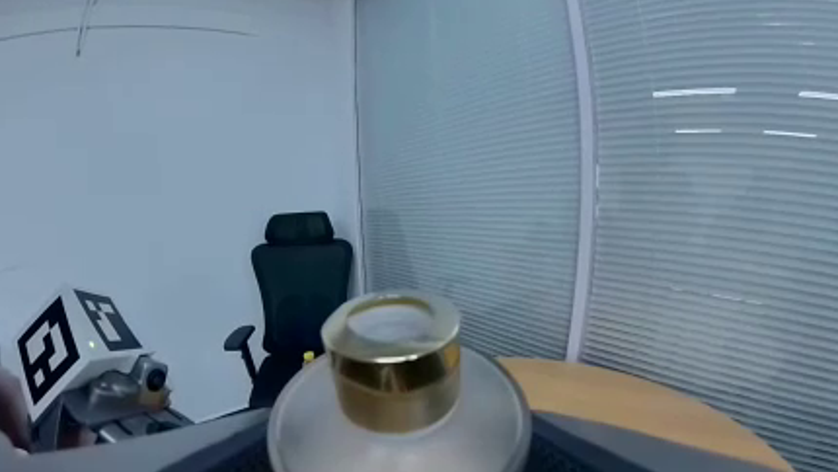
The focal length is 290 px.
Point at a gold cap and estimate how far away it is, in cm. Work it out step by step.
Pixel: (390, 346)
Endpoints: (332, 362), (458, 362)
Span in pixels = 458 − 332 = 126 px
Physical span ≈ 2.7 cm
Depth = focal length × physical span ÷ span in pixels = 290 × 2.7 ÷ 126 = 6.2 cm
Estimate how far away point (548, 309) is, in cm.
83.6
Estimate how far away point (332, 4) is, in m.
1.409
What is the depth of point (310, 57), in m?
1.454
